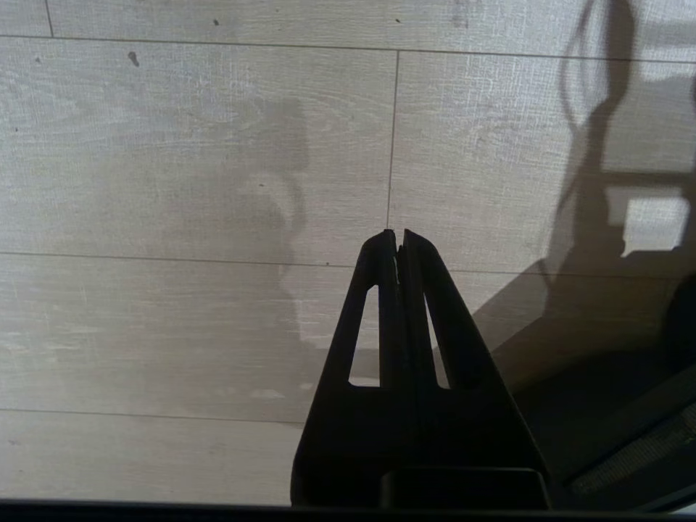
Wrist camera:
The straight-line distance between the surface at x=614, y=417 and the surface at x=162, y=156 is 42.0 centimetres.
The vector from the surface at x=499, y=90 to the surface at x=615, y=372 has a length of 30.2 centimetres.
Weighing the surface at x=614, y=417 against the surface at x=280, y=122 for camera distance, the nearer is the surface at x=614, y=417.
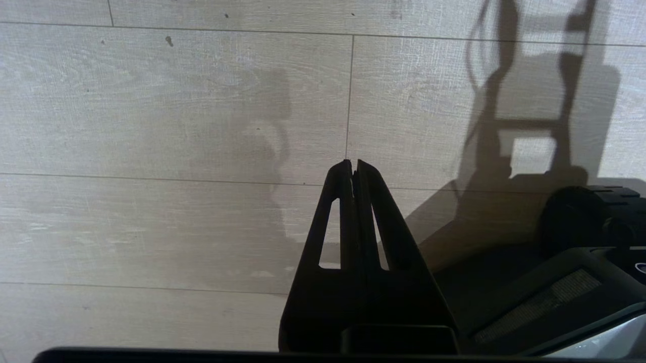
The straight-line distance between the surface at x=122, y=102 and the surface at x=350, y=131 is 30.0 centimetres.
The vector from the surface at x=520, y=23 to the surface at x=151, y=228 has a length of 56.5 centimetres.
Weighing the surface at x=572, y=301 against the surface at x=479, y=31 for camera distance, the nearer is the surface at x=572, y=301.
